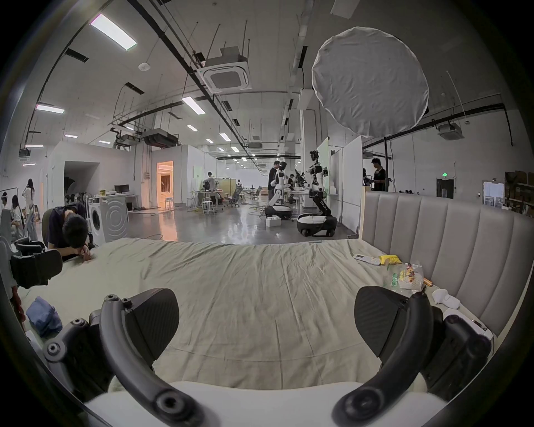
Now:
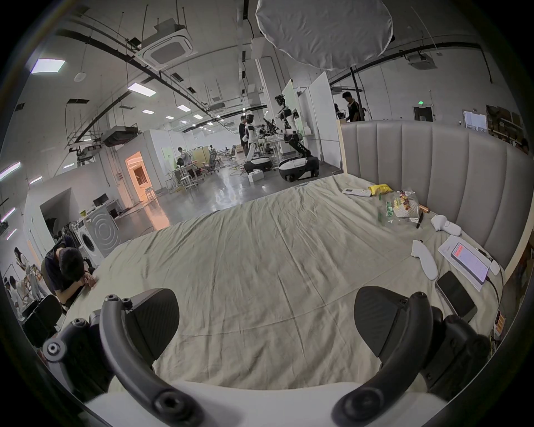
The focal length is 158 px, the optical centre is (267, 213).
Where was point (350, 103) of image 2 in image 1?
[378, 170]
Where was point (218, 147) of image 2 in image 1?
[245, 183]
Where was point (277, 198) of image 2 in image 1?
[291, 249]
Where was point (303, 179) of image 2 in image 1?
[318, 236]
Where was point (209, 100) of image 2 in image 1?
[249, 136]
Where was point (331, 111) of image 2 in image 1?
[359, 175]
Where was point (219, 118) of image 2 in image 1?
[253, 156]
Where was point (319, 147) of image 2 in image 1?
[340, 208]
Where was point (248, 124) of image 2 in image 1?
[279, 171]
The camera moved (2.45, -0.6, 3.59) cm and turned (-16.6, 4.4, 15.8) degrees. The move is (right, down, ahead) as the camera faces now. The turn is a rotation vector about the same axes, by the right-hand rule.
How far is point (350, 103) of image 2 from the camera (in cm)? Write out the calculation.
In image 1: (378, 170)
Lens distortion: too large to triangulate
Depth ≈ 282.5 cm
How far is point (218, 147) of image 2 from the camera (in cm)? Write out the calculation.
In image 1: (245, 183)
Lens distortion: too large to triangulate
Depth ≈ 635.5 cm
